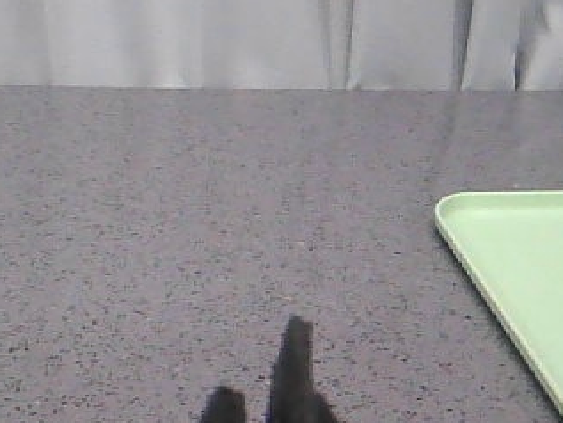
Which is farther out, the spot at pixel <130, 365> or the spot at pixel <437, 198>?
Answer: Probably the spot at pixel <437, 198>.
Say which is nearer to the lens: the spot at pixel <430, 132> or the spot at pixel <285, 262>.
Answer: The spot at pixel <285, 262> is the nearer one.
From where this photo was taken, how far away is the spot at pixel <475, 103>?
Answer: The depth is 786 mm.
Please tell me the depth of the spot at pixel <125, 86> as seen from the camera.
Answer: 762 mm from the camera.
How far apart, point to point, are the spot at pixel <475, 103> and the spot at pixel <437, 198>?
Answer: Roughly 210 mm in a straight line.
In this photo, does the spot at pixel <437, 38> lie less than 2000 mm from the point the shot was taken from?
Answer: Yes
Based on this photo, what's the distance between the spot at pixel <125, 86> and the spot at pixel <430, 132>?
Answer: Estimated: 265 mm.
